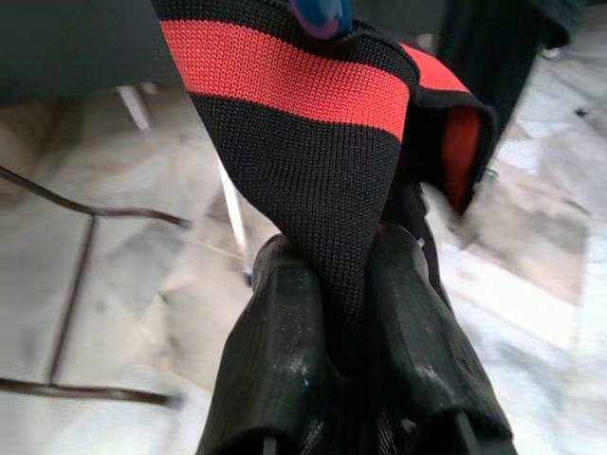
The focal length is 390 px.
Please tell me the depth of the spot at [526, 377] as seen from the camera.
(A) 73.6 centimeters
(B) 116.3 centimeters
(A) 73.6 centimeters
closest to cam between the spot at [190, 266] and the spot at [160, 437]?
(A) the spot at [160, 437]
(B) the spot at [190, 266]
(A) the spot at [160, 437]
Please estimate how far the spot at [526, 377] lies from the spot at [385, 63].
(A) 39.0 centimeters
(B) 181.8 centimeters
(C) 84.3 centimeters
(C) 84.3 centimeters
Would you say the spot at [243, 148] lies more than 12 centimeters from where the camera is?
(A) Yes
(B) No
(B) No
